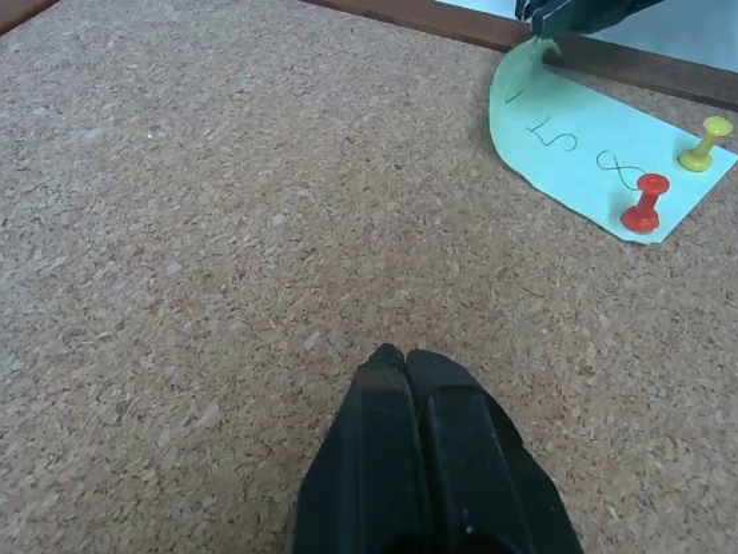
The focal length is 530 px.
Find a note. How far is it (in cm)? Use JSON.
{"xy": [579, 143], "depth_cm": 14.7}
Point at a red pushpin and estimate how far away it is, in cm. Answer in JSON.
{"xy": [642, 216], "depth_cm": 12.8}
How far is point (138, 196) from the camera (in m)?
0.132
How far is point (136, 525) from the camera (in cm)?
8.8
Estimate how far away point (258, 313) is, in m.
0.113
